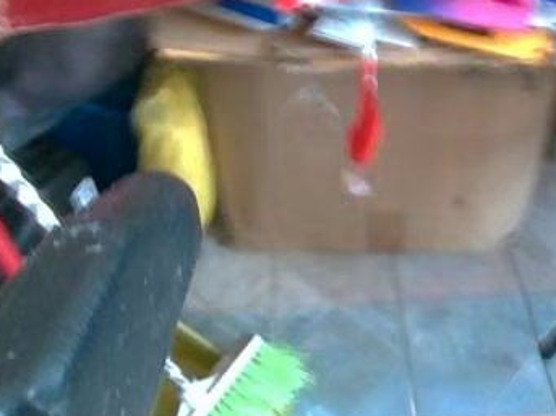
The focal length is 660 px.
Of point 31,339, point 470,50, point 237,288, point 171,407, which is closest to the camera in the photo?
point 31,339

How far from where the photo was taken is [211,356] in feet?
2.909

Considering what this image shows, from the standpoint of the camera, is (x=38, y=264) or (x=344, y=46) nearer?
(x=38, y=264)

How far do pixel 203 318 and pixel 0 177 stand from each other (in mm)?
413

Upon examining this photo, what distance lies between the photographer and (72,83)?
34.78 inches

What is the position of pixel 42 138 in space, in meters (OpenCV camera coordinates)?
(-0.311, -0.094, 0.914)

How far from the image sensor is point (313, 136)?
842 millimetres

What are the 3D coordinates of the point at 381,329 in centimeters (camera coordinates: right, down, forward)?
(14.5, 16.9, 92.6)

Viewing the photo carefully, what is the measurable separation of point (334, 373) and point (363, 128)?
1.418 ft

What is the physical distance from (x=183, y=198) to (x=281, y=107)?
72.6 centimetres

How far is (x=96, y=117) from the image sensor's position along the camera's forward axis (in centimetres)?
93.3

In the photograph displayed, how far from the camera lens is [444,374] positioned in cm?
87.8

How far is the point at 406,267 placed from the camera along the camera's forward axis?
3.227 ft

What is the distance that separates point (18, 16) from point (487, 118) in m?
0.539

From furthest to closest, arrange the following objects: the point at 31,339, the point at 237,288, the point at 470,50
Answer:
the point at 237,288, the point at 470,50, the point at 31,339

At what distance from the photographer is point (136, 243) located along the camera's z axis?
0.253 feet

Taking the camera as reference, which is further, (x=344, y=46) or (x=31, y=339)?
(x=344, y=46)

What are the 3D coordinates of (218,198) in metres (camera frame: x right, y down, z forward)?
(-0.085, -0.015, 0.971)

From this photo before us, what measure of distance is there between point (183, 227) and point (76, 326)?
3.5 cm

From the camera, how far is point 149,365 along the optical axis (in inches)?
3.24

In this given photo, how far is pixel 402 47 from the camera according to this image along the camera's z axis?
546 millimetres

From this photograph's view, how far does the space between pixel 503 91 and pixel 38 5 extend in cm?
52.5

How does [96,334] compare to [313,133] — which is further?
[313,133]
